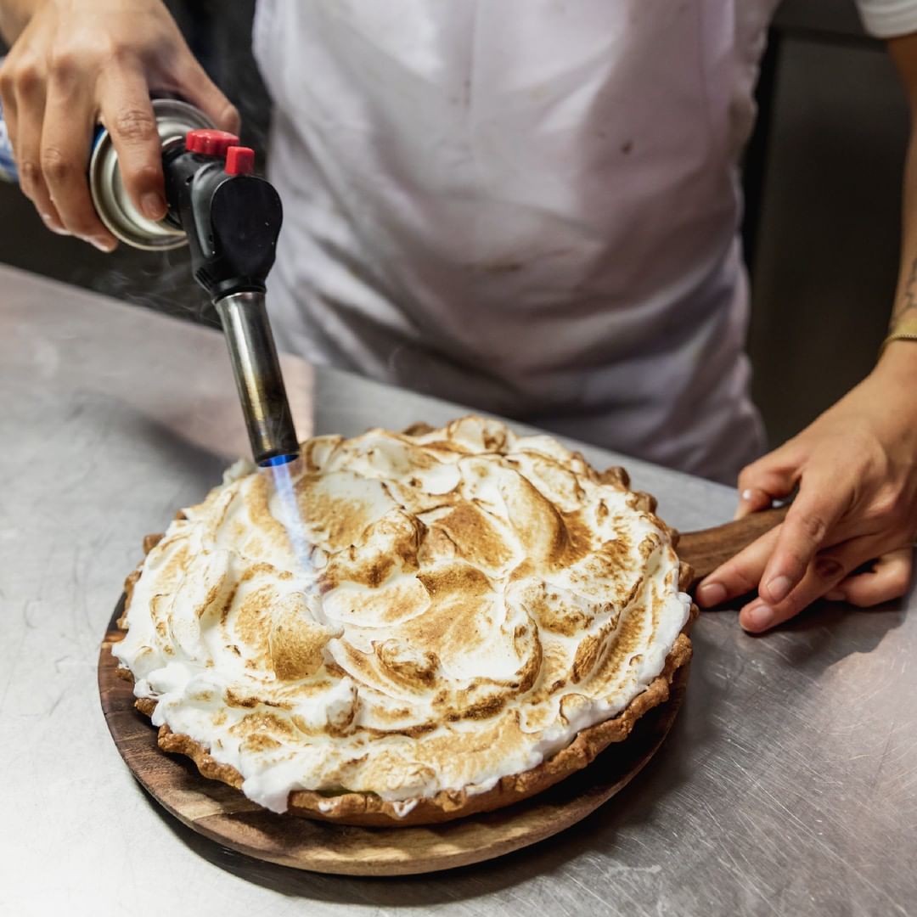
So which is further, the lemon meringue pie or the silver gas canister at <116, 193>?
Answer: The silver gas canister.
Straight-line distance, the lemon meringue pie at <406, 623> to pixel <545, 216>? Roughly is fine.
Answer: About 33 cm.
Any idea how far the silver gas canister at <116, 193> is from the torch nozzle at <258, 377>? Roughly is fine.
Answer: About 16 cm.
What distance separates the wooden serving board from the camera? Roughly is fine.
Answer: About 61 cm.
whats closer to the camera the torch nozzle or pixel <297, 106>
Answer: The torch nozzle.
